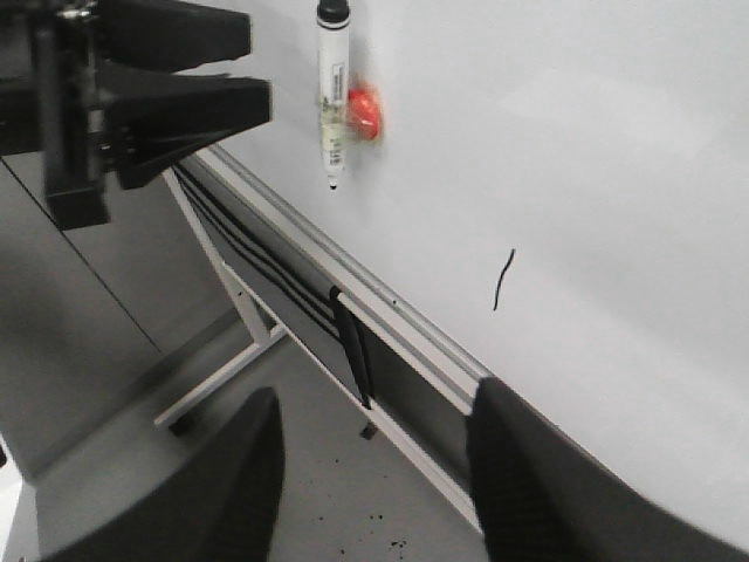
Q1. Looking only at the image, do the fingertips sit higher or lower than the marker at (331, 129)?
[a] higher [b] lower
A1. [b]

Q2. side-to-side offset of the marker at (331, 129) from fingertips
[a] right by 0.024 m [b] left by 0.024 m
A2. [b]

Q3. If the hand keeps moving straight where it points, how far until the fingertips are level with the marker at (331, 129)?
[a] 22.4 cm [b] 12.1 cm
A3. [a]

